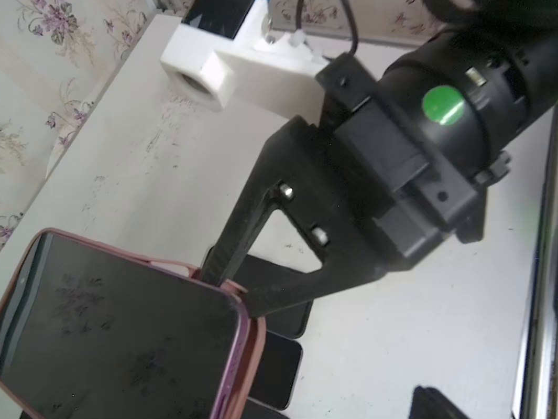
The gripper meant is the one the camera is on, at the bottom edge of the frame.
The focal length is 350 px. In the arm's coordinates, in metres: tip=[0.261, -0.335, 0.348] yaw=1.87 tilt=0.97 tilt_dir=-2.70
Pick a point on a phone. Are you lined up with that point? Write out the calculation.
Phone: pixel (105, 324)
Going straight down, the gripper lands at: (323, 406)
Offset right in the image ≈ -0.073 m
Offset up in the image ≈ 0.030 m
Image right, in the arm's axes = (cos(yaw), sin(yaw)) = (cos(1.87), sin(1.87)) = (-0.295, 0.956)
Image up, in the arm's axes = (-sin(yaw), cos(yaw)) = (-0.956, -0.295)
Move = offset right × image right + offset up × image up = -0.073 × (-0.295, 0.956) + 0.030 × (-0.956, -0.295) = (-0.007, -0.079) m
Target = tip + move = (0.261, -0.335) + (-0.007, -0.079) = (0.254, -0.414) m
Length of the move = √((-0.007)² + (-0.079)²) = 0.079 m
Lined up (within 0.02 m)? 0.079 ≥ 0.02, so no
